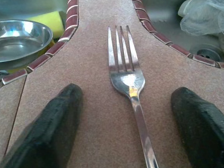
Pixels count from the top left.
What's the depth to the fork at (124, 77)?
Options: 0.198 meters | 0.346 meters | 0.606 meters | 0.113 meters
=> 0.113 meters
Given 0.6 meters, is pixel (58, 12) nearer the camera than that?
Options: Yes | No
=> Yes
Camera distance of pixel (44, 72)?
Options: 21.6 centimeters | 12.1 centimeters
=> 12.1 centimeters
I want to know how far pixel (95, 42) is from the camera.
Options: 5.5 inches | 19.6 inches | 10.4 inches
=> 5.5 inches
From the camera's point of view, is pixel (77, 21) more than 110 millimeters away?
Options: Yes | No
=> Yes
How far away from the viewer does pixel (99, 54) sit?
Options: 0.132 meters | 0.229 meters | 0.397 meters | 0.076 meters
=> 0.132 meters
